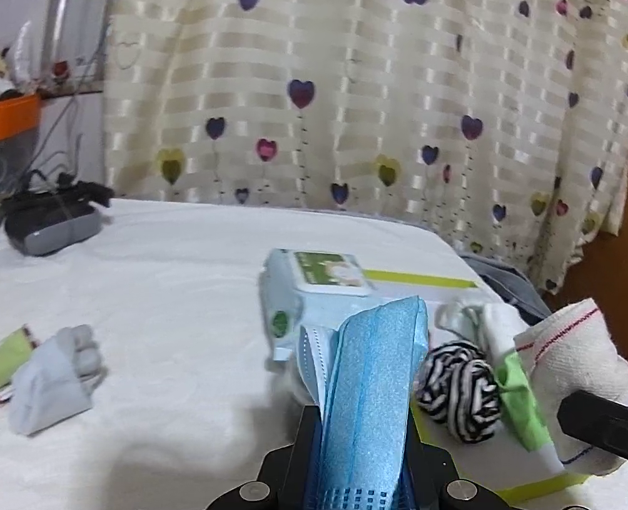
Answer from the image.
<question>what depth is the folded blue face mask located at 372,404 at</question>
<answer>The camera is 97 mm from the folded blue face mask located at 372,404.</answer>
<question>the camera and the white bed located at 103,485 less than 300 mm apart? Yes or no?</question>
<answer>yes</answer>
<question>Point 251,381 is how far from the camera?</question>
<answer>Estimated at 295 mm.</answer>
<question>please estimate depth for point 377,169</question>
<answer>Somewhere near 865 mm.</answer>
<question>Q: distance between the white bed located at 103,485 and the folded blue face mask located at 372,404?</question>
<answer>roughly 203 mm</answer>
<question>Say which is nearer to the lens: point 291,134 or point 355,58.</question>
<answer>Point 355,58, by the look of it.</answer>
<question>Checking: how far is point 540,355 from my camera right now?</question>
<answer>Somewhere near 132 mm.</answer>
